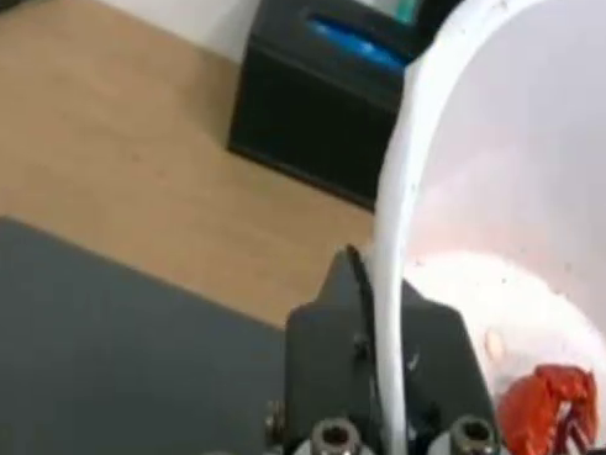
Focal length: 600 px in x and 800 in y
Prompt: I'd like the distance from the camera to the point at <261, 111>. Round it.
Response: Roughly 54 centimeters.

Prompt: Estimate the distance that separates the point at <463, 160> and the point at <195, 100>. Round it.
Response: Roughly 44 centimeters.

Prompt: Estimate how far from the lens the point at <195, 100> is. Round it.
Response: Roughly 60 centimeters.

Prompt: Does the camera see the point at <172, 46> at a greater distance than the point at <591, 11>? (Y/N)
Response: Y.

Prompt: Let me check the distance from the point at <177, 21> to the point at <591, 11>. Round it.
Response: Roughly 54 centimeters.

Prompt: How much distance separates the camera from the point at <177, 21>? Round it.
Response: Roughly 65 centimeters.

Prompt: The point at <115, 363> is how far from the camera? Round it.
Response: Roughly 41 centimeters.

